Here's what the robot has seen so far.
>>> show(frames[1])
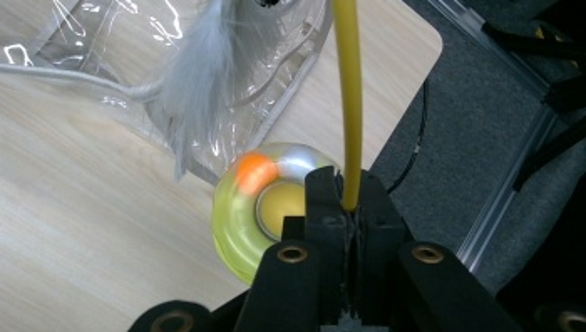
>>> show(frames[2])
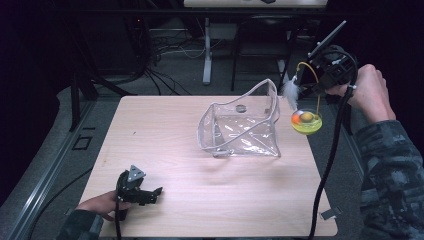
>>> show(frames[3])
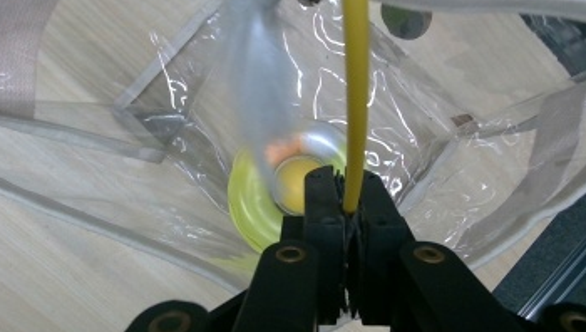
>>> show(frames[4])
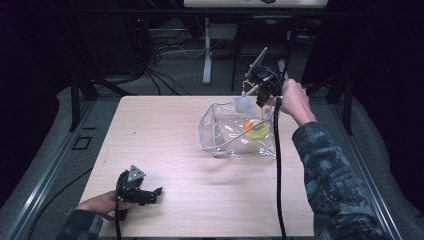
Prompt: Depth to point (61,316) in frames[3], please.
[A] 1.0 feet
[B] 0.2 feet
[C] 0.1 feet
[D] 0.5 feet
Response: A

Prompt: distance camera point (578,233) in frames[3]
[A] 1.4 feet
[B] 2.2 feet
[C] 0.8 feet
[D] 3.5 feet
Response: D

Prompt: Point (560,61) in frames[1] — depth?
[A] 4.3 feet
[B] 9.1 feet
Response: A

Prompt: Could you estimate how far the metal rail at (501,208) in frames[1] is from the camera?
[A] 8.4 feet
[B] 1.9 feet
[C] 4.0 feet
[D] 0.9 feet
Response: C

